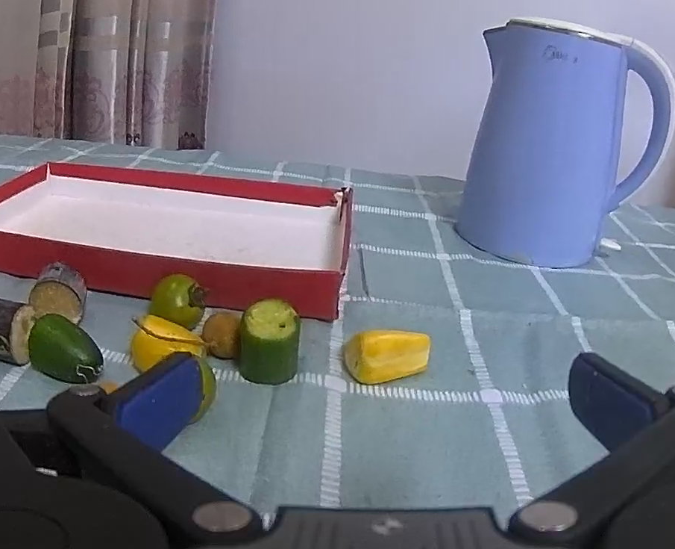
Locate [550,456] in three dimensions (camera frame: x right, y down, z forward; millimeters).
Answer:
(109, 97, 264)

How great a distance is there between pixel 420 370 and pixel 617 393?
228mm

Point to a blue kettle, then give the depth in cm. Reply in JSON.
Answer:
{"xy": [567, 143], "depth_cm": 47.1}

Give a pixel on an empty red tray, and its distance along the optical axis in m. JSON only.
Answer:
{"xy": [142, 263], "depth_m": 0.349}

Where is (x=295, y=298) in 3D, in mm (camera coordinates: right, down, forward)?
(-27, 15, 359)

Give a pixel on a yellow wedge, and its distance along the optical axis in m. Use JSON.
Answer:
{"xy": [387, 356], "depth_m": 0.309}

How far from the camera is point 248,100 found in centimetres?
139.0

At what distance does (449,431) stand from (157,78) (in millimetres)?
1156

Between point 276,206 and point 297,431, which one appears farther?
point 276,206

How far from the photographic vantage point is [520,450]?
0.269 metres

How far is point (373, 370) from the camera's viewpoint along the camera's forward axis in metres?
0.307

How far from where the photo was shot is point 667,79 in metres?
0.443

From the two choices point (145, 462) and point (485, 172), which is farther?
point (485, 172)

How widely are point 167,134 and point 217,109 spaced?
21.7 cm

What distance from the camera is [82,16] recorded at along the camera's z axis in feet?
3.032

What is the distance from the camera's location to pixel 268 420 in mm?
275

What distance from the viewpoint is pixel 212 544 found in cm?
5.7

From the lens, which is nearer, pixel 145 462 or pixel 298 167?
pixel 145 462

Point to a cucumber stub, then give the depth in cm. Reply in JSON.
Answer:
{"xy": [271, 342], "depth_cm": 29.0}

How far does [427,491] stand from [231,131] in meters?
1.320

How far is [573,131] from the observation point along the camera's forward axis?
0.466 m
